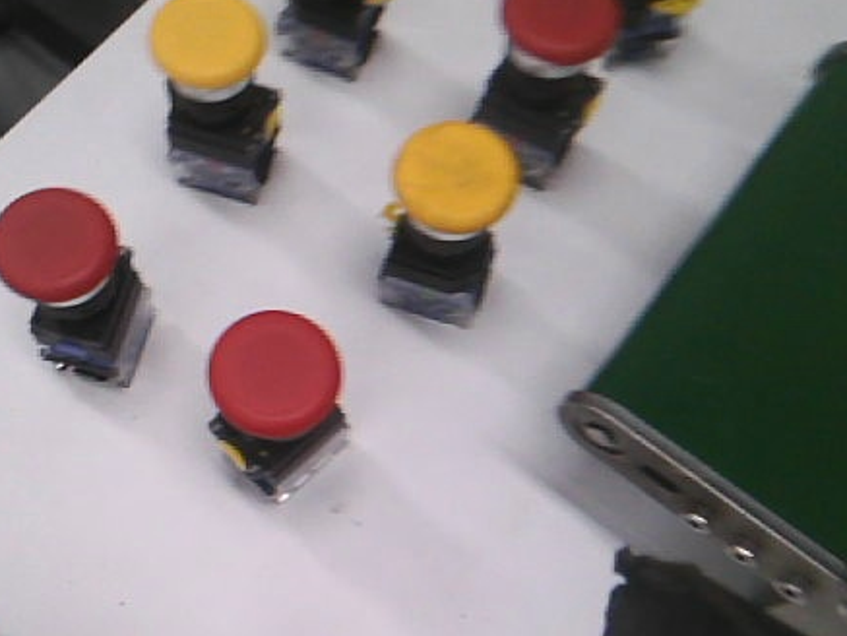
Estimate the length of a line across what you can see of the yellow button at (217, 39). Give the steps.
Real size ≈ 3.6 cm
Endpoints: (152, 39), (266, 39)
Size in pixels = 266 − 152 = 114 px
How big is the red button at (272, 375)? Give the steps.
Real size ≈ 3.6 cm
Endpoints: (210, 375), (340, 375)
Size in pixels = 340 − 210 = 130 px
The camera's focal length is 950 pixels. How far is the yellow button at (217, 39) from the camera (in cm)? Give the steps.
Depth = focal length × real size / size in pixels = 950 × 3.6 / 114 = 30.0 cm
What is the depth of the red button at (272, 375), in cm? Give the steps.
Depth = focal length × real size / size in pixels = 950 × 3.6 / 130 = 26.3 cm
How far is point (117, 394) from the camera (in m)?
0.342
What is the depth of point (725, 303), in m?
0.275
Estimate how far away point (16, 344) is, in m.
0.350
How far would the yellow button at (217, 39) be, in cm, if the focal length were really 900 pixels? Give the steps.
Depth = focal length × real size / size in pixels = 900 × 3.6 / 114 = 28.4 cm
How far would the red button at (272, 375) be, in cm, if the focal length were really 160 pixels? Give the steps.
Depth = focal length × real size / size in pixels = 160 × 3.6 / 130 = 4.4 cm
